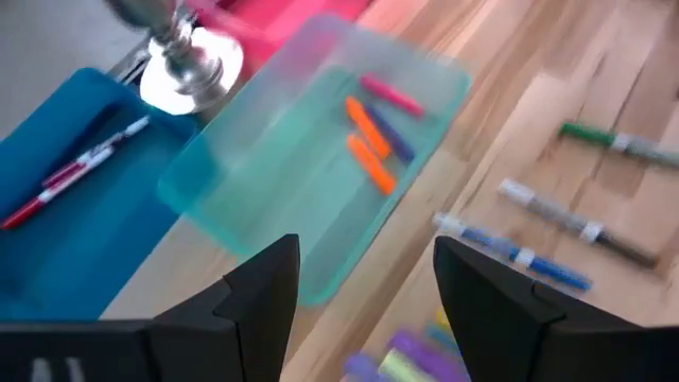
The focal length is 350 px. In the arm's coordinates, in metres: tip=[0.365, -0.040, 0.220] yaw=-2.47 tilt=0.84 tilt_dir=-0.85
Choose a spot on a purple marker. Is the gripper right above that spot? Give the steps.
Purple marker: at (432, 362)
Where the gripper would land: (367, 332)
Error right in the picture ~ 0.050 m
Error up in the picture ~ -0.024 m
Picture right, in the arm's axes = (cos(yaw), sin(yaw)) = (cos(-2.47), sin(-2.47)) = (-0.783, -0.622)
Picture up, in the arm's axes = (-sin(yaw), cos(yaw)) = (0.622, -0.783)
Move = error right * picture right + error up * picture up = 0.050 * (-0.783, -0.622) + (-0.024) * (0.622, -0.783) = (-0.054, -0.012) m
Target = tip + move = (0.365, -0.040) + (-0.054, -0.012) = (0.311, -0.052) m
Length of the move = sqrt((-0.054)**2 + (-0.012)**2) = 0.055 m
Lined up (within 0.02 m)? 0.055 >= 0.02, so no
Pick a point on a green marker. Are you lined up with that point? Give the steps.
Green marker: at (626, 143)
Where the gripper would land: (367, 332)
Error right in the picture ~ 0.253 m
Error up in the picture ~ 0.163 m
Picture right, in the arm's axes = (cos(yaw), sin(yaw)) = (cos(-2.47), sin(-2.47)) = (-0.783, -0.622)
Picture up, in the arm's axes = (-sin(yaw), cos(yaw)) = (0.622, -0.783)
Move = error right * picture right + error up * picture up = 0.253 * (-0.783, -0.622) + 0.163 * (0.622, -0.783) = (-0.097, -0.285) m
Target = tip + move = (0.365, -0.040) + (-0.097, -0.285) = (0.268, -0.325) m
Length of the move = sqrt((-0.097)**2 + (-0.285)**2) = 0.301 m
Lined up (within 0.02 m)? 0.301 >= 0.02, so no
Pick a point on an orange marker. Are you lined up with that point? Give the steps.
Orange marker: at (366, 158)
Where the gripper would land: (367, 332)
Error right in the picture ~ 0.005 m
Error up in the picture ~ 0.165 m
Picture right, in the arm's axes = (cos(yaw), sin(yaw)) = (cos(-2.47), sin(-2.47)) = (-0.783, -0.622)
Picture up, in the arm's axes = (-sin(yaw), cos(yaw)) = (0.622, -0.783)
Move = error right * picture right + error up * picture up = 0.005 * (-0.783, -0.622) + 0.165 * (0.622, -0.783) = (0.099, -0.132) m
Target = tip + move = (0.365, -0.040) + (0.099, -0.132) = (0.464, -0.172) m
Length of the move = sqrt(0.099**2 + (-0.132)**2) = 0.165 m
Lined up (within 0.02 m)? 0.165 >= 0.02, so no
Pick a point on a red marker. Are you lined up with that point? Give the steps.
Red marker: at (32, 207)
Where the gripper would land: (367, 332)
Error right in the picture ~ -0.368 m
Error up in the picture ~ 0.132 m
Picture right, in the arm's axes = (cos(yaw), sin(yaw)) = (cos(-2.47), sin(-2.47)) = (-0.783, -0.622)
Picture up, in the arm's axes = (-sin(yaw), cos(yaw)) = (0.622, -0.783)
Move = error right * picture right + error up * picture up = -0.368 * (-0.783, -0.622) + 0.132 * (0.622, -0.783) = (0.370, 0.126) m
Target = tip + move = (0.365, -0.040) + (0.370, 0.126) = (0.735, 0.086) m
Length of the move = sqrt(0.370**2 + 0.126**2) = 0.391 m
Lined up (within 0.02 m)? 0.391 >= 0.02, so no
